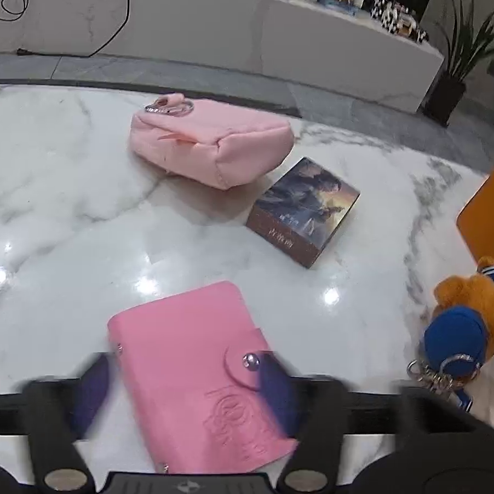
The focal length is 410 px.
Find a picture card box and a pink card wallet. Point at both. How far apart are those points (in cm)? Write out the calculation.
Picture card box: pixel (303, 210), depth ≈ 28.3 cm
Pink card wallet: pixel (201, 368), depth ≈ 20.2 cm
Gap in the image plane ≈ 11.9 cm
Depth gap = 28.3 - 20.2 = 8.1 cm
Straight-line distance = √(gap in the image plane² + depth gap²) = √(11.9² + 8.1²) = 14.4 cm
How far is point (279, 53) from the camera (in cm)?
127.3
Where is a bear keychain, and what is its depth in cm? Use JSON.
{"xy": [465, 320], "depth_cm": 21.2}
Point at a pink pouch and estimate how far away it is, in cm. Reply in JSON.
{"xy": [213, 142], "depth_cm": 24.5}
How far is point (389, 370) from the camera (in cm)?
24.4
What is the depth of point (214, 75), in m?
1.283
